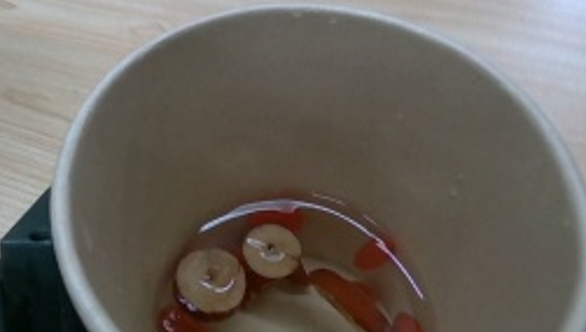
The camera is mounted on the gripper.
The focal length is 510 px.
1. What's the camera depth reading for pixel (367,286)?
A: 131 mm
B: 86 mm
A
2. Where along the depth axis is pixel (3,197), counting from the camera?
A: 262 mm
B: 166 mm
B
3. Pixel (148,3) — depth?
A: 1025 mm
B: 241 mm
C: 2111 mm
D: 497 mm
B
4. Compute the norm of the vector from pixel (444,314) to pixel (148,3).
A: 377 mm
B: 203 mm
B
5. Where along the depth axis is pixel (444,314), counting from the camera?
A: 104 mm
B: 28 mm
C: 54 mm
A
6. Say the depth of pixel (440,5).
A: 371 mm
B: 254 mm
B
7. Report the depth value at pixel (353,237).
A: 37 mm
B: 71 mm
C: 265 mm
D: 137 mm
D
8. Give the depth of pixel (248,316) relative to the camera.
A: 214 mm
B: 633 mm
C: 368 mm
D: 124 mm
D
